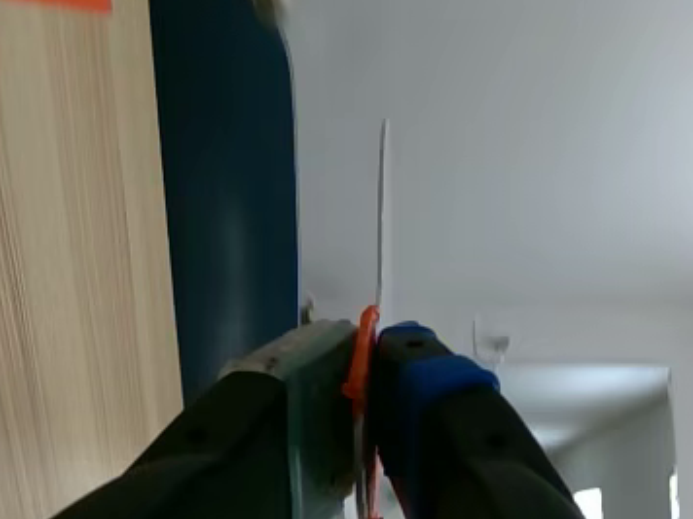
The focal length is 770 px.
closer to viewer the point at (94, 317) vs the point at (561, 103): the point at (94, 317)
closer to viewer the point at (658, 0) vs the point at (30, 72): the point at (30, 72)
closer to viewer the point at (614, 70) vs the point at (658, 508): the point at (614, 70)
estimated depth of the point at (563, 374): 2.8 m
distance between the point at (658, 508) and the point at (614, 70): 1.8 m
